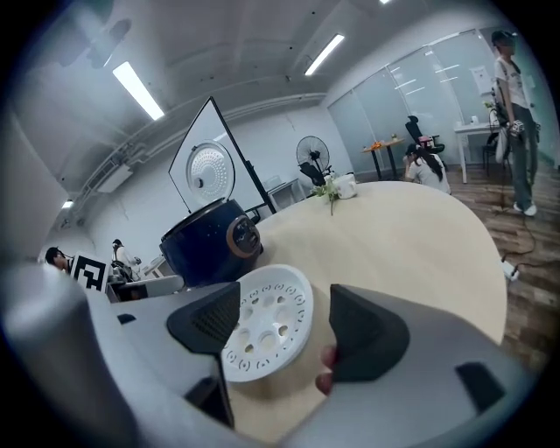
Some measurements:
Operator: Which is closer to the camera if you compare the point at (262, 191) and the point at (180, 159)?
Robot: The point at (262, 191).
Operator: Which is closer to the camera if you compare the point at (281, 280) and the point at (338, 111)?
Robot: The point at (281, 280).
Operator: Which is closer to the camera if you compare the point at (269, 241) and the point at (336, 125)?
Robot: The point at (269, 241).
